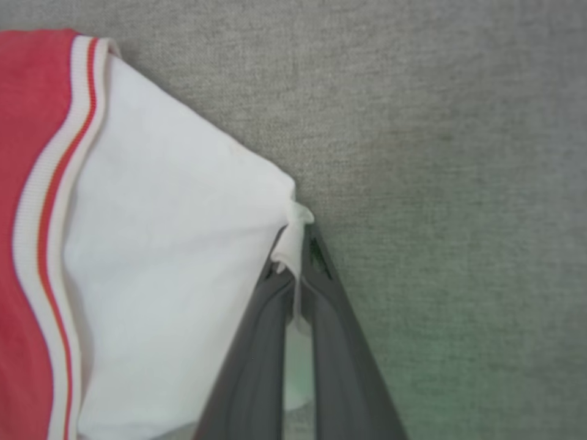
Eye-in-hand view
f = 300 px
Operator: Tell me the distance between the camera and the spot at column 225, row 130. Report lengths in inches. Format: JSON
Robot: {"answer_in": 4.0}
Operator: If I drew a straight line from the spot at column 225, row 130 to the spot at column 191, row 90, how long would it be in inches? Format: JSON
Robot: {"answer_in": 0.8}
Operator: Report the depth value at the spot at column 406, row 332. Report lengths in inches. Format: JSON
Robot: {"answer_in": 3.7}
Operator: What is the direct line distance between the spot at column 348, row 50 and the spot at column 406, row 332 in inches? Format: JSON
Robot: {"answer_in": 3.6}
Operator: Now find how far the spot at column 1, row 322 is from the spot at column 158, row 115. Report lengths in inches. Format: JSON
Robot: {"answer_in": 4.0}
